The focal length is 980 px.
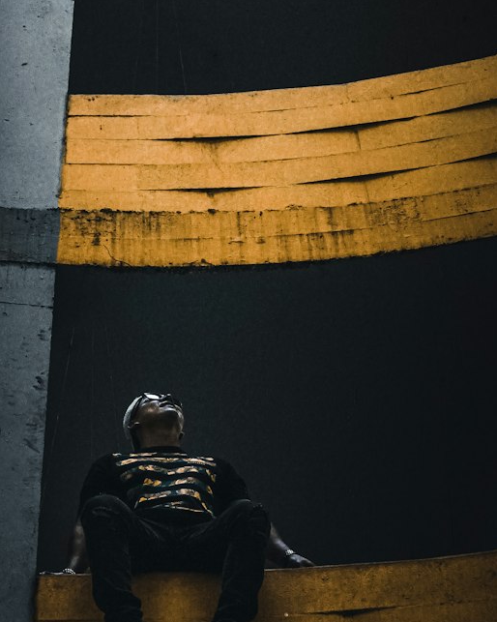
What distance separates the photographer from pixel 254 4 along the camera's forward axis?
8.39 meters

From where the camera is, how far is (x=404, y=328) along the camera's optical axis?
7453 millimetres

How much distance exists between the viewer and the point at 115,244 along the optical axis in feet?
23.1

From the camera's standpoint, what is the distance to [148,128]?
7.50 meters

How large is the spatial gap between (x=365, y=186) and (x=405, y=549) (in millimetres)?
2796

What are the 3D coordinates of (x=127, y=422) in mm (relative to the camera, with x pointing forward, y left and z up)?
(5834, 721, -655)

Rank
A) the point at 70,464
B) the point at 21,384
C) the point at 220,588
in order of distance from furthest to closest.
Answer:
the point at 70,464
the point at 21,384
the point at 220,588

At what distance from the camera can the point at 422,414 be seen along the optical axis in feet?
24.9

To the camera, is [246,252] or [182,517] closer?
[182,517]

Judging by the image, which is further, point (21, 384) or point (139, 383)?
point (139, 383)

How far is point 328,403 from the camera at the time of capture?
7.70 metres

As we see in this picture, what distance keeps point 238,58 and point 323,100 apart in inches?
43.8

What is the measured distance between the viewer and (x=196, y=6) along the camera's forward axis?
8424 mm

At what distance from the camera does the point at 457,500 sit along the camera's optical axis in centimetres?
773

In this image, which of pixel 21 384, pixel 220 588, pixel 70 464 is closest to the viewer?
pixel 220 588

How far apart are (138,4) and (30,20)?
100cm

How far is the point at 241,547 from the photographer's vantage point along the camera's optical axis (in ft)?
16.1

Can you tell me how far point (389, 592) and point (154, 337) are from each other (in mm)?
2924

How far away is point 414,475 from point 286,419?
3.46 feet

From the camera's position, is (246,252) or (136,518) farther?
(246,252)

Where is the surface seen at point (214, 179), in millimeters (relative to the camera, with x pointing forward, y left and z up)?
(7308, 259, 989)

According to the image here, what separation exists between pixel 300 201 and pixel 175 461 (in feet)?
8.35

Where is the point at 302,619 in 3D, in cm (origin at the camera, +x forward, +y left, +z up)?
(532, -28, -162)
